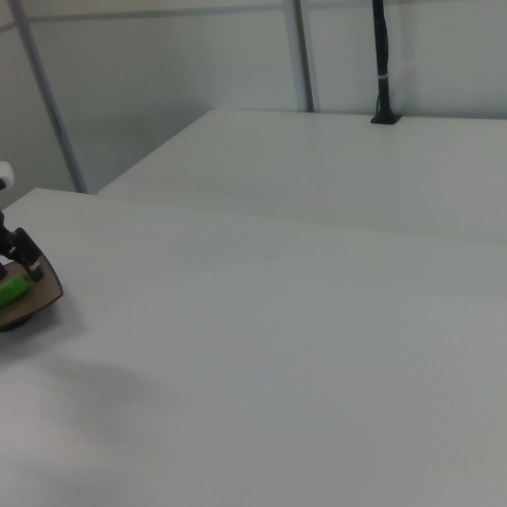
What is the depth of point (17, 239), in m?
1.060
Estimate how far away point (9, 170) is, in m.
1.042
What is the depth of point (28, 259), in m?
1.078
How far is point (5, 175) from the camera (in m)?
1.025
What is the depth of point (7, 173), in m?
1.032
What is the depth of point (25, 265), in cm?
109.4
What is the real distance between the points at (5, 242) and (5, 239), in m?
0.006
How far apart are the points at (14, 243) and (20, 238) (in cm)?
1.3
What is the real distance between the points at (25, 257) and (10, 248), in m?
0.043
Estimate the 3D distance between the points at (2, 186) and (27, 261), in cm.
13.4
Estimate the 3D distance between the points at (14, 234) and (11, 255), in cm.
4.5
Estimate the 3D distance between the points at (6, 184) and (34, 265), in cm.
15.5
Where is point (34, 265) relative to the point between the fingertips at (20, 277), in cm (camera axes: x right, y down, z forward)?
4.1, -2.2, -4.0
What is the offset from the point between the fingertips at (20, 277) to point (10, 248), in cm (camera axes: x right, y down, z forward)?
0.6, -5.1, -5.5
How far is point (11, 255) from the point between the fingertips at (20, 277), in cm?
7.8
